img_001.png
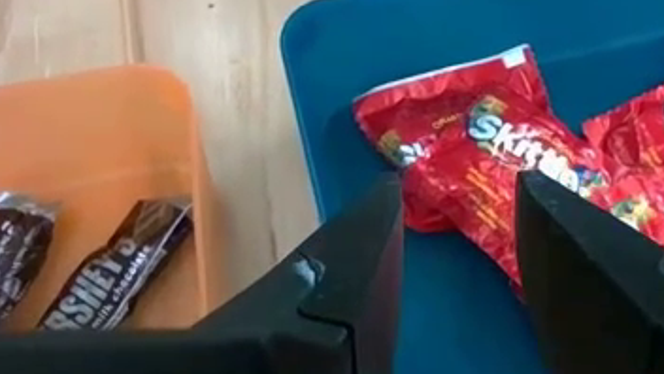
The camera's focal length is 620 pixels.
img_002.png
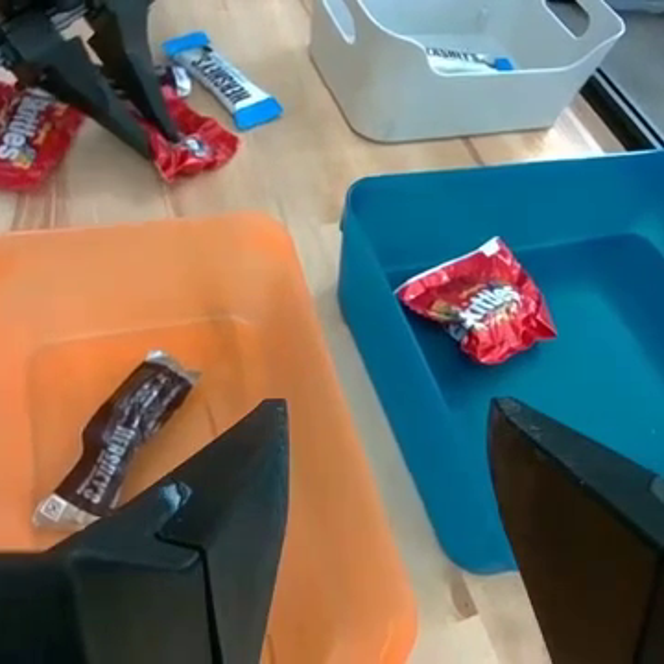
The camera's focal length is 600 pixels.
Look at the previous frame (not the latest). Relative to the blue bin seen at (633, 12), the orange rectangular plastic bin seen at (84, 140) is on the left in the image.
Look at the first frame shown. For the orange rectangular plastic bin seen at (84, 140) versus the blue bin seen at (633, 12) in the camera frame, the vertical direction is down.
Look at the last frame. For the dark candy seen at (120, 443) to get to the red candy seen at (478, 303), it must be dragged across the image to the right.
